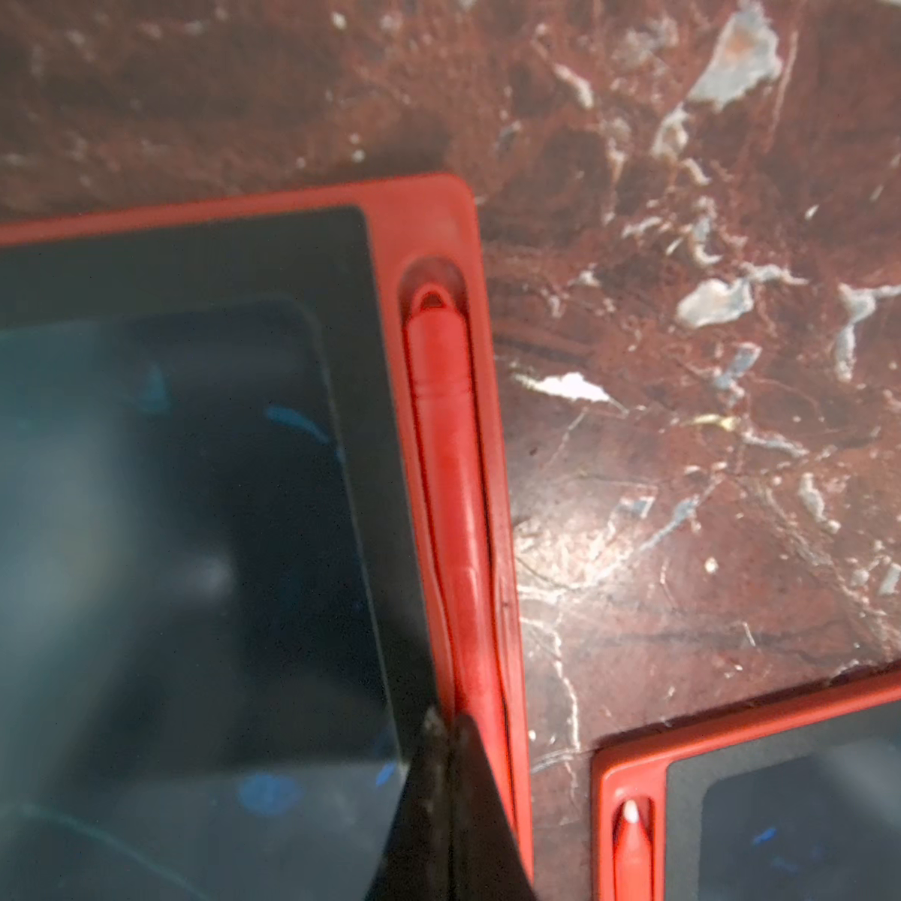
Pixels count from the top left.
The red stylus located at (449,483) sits 82 mm from the camera.
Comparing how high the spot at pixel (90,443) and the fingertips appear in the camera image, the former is higher.
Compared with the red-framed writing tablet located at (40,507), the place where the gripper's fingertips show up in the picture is lower.
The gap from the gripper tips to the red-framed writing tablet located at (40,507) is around 77 mm.
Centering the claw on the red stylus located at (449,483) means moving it 0 mm right and 46 mm up.
